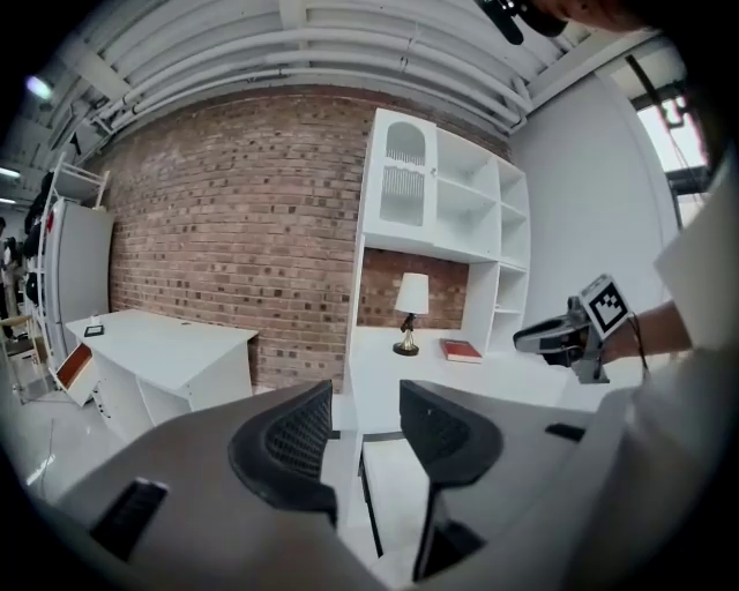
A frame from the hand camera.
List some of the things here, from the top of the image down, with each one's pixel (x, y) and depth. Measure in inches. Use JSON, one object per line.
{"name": "white shelf cabinet", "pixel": [431, 191], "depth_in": 26.2}
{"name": "white table lamp", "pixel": [412, 299], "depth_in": 29.8}
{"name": "red book", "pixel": [453, 350], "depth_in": 32.0}
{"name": "white desk", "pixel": [375, 371], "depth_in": 24.7}

